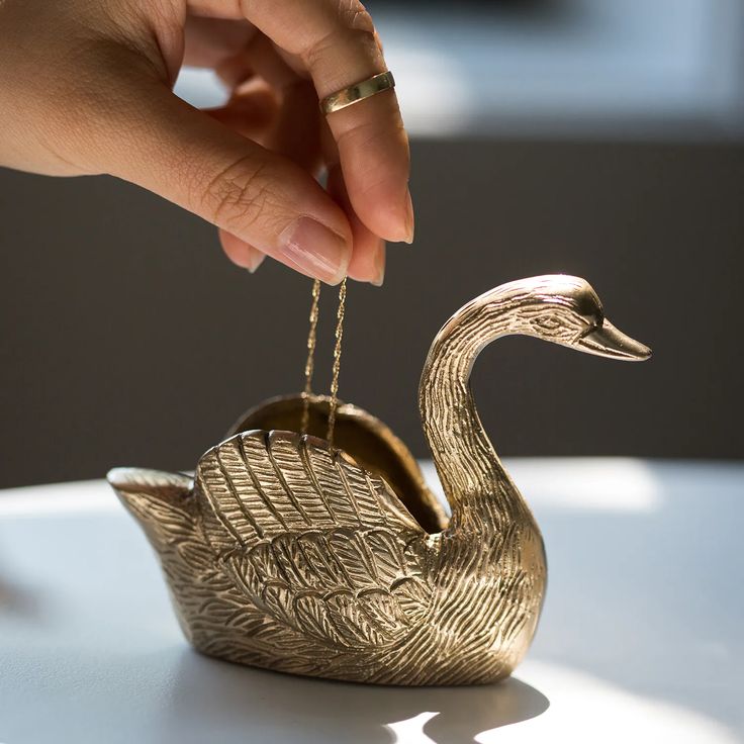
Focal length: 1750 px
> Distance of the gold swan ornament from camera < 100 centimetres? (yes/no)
Yes.
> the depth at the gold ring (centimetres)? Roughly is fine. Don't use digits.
Forty-two centimetres.
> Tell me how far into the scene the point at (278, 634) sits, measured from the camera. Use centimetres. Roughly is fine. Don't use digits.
Forty-two centimetres.
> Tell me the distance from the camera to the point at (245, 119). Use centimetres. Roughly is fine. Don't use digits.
Fifty-two centimetres.
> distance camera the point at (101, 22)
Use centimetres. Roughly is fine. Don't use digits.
Forty-one centimetres.
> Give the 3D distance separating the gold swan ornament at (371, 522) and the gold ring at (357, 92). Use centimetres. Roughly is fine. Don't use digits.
Ten centimetres.
